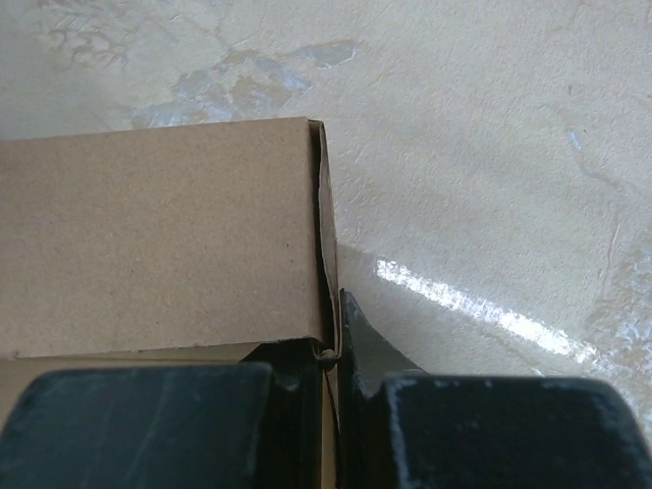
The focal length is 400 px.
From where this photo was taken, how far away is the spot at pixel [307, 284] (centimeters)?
7.5 centimeters.
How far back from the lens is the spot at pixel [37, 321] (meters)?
0.078 meters.
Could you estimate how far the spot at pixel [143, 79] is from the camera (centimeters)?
20.2 centimeters.
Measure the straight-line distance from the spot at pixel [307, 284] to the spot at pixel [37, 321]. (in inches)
2.1 inches.
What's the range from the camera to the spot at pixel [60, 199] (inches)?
3.3 inches.
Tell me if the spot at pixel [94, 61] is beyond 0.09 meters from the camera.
Yes.
